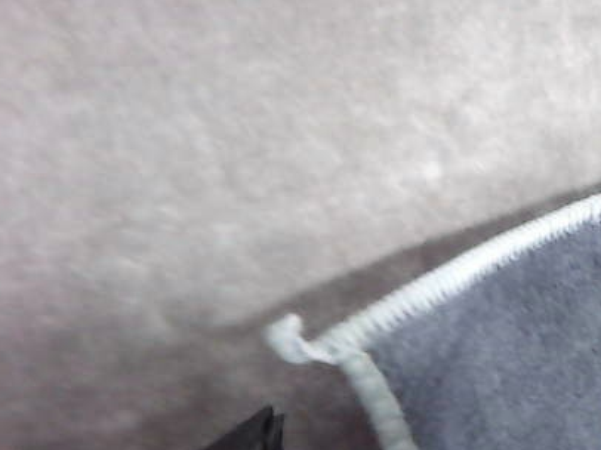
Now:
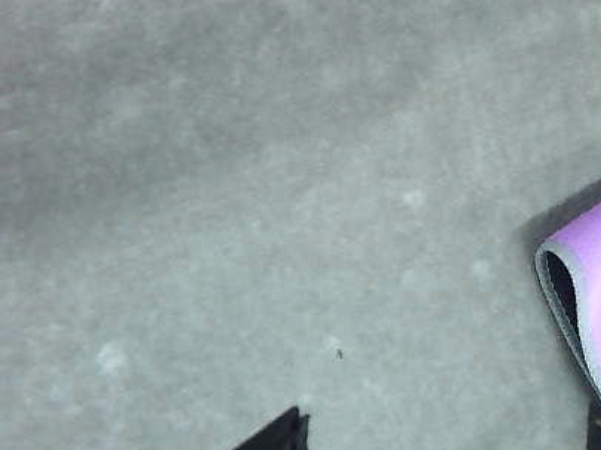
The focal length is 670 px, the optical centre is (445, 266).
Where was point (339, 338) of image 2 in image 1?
out of view
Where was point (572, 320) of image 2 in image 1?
out of view
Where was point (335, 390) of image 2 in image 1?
out of view
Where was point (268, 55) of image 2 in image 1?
out of view
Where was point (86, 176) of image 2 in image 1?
out of view
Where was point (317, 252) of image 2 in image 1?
out of view
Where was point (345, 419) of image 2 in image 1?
out of view
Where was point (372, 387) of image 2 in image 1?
out of view
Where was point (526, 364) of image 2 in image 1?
out of view
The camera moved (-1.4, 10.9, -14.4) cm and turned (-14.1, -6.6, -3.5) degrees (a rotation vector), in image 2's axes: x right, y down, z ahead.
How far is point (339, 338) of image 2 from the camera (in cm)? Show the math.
In image 1: out of view, so can't triangulate
Estimated depth ≈ 27.1 cm
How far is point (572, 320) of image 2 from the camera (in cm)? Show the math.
In image 1: out of view, so can't triangulate
Estimated depth ≈ 31.2 cm
